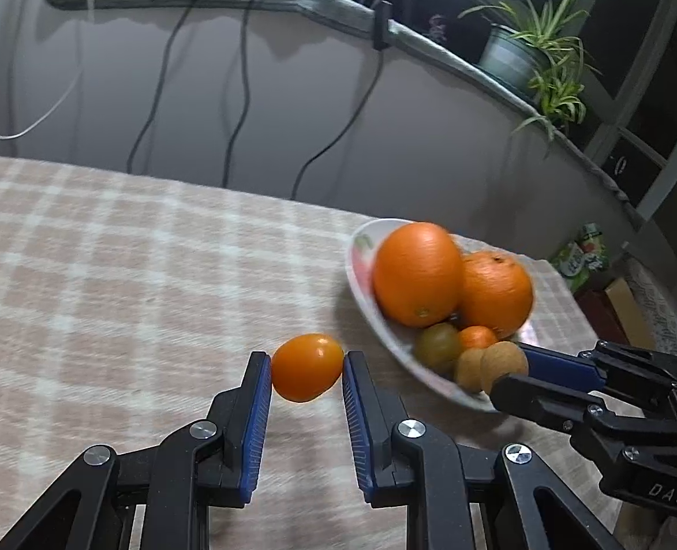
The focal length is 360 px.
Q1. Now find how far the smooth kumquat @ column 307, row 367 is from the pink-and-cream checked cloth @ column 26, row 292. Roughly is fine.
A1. About 163 millimetres.

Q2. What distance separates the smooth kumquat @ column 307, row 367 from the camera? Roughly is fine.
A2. About 117 millimetres.

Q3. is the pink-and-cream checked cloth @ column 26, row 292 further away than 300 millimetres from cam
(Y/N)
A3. N.

